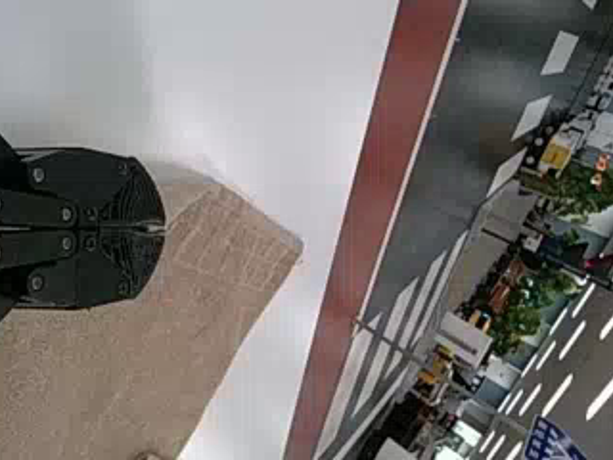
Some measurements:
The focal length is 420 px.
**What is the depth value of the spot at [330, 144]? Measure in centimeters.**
45.3 centimeters.

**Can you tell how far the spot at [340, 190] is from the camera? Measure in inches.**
20.4 inches.

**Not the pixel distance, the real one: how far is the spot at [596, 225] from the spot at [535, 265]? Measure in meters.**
2.125 meters.

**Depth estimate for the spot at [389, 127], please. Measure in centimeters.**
254.3 centimeters.

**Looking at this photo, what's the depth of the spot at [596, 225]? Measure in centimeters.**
1249.6 centimeters.

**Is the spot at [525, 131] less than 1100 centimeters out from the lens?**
Yes.

